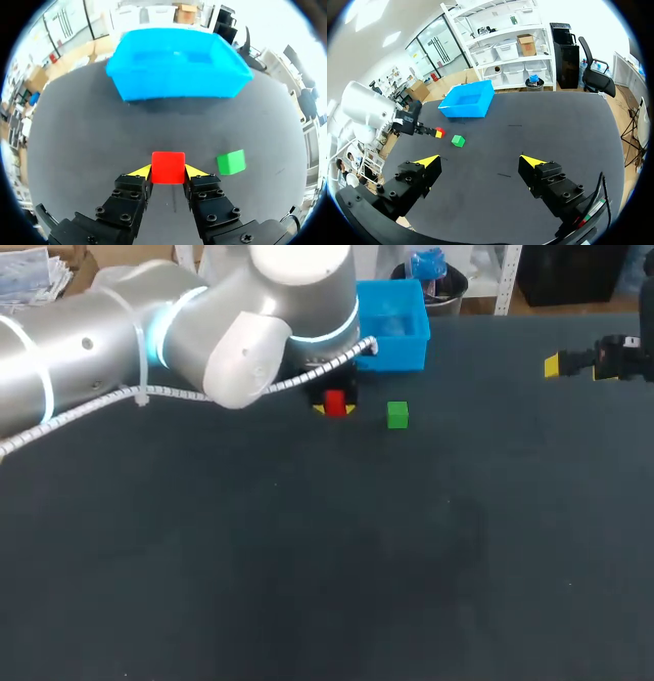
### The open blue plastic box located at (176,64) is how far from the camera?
Approximately 115 mm

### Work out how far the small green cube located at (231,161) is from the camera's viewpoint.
Approximately 118 mm

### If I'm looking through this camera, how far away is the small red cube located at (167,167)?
Approximately 102 mm

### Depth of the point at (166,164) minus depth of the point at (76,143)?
Approximately -31 mm

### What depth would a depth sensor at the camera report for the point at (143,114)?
Approximately 164 mm

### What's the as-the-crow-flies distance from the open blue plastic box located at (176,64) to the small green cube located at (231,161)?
Approximately 142 mm

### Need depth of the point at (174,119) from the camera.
Approximately 165 mm

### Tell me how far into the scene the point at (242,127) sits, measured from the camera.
Approximately 170 mm

